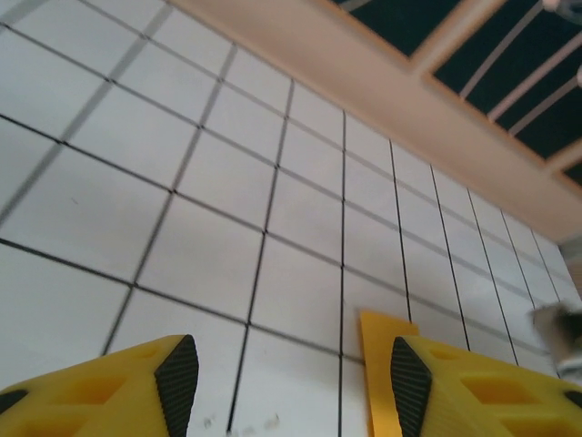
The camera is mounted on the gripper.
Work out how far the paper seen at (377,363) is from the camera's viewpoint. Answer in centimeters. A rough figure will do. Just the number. 36
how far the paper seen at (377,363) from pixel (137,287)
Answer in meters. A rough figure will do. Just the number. 0.24
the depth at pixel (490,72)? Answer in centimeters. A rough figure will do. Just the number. 56
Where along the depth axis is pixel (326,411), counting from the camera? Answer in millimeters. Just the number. 306
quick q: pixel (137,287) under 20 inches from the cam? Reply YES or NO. YES
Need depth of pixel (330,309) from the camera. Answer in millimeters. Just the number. 366
